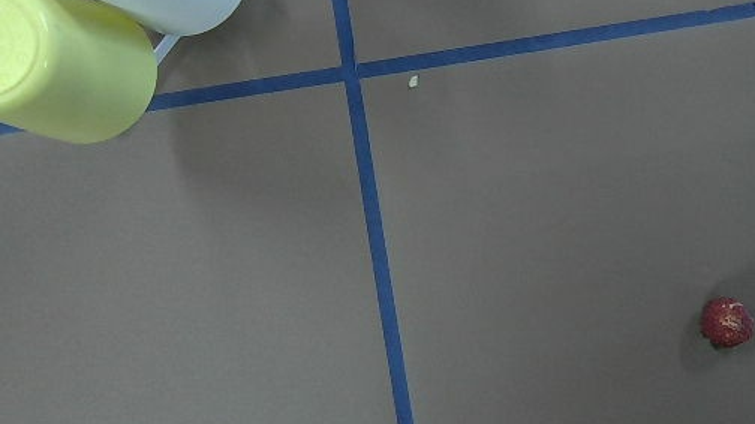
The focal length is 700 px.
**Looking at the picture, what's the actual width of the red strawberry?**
Roughly 1.2 in

